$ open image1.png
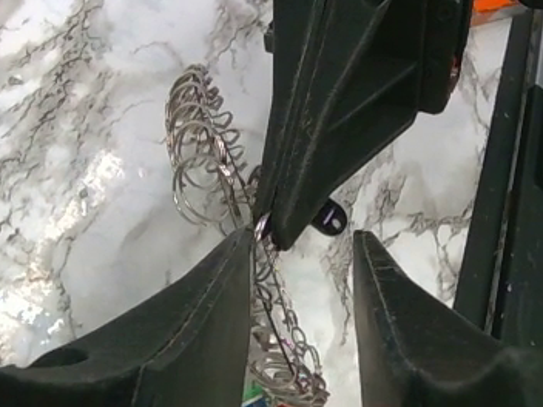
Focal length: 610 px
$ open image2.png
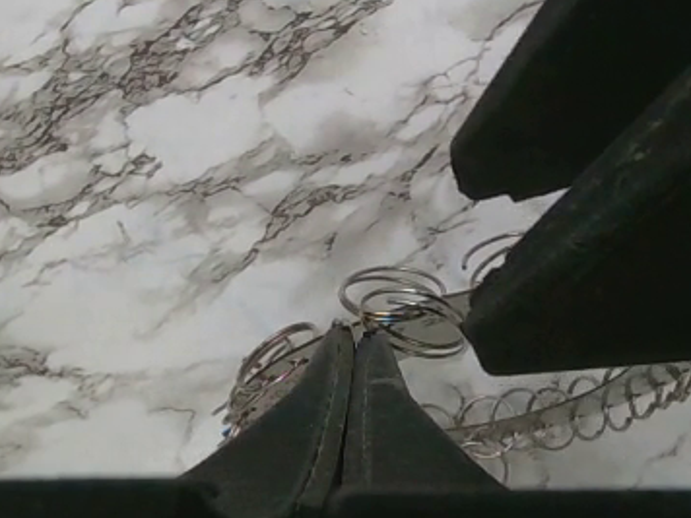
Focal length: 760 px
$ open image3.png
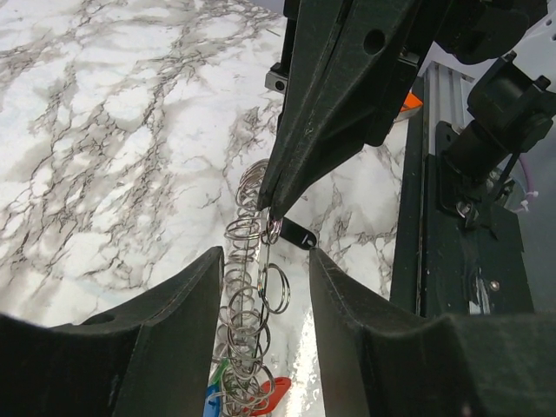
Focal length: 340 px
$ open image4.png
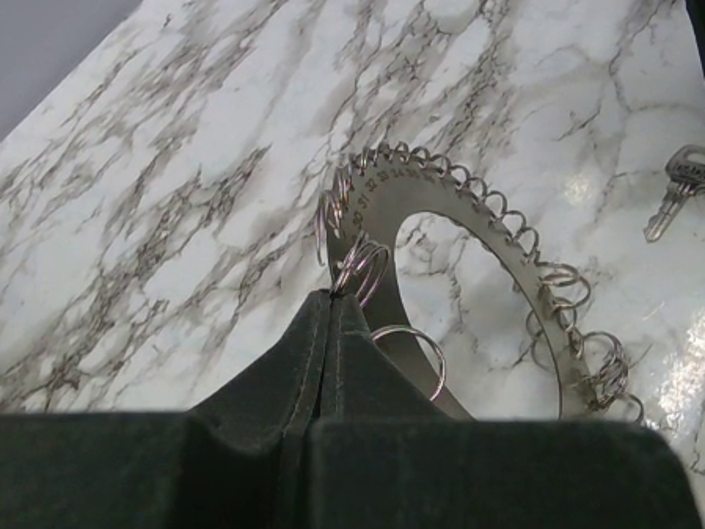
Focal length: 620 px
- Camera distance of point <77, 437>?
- 3.4 centimetres
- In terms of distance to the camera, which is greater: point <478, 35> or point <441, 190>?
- point <478, 35>
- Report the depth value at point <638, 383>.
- 24.1 centimetres
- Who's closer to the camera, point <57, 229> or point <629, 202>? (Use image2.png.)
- point <629, 202>
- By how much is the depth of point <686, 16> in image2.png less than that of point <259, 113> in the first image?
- 27.4 centimetres
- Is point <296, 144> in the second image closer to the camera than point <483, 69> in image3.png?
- yes
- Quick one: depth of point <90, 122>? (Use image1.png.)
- 32.3 centimetres
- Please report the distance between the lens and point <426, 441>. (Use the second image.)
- 9.1 centimetres
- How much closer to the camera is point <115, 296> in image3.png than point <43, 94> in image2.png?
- 8.0 centimetres
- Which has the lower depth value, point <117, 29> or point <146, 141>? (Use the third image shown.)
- point <146, 141>
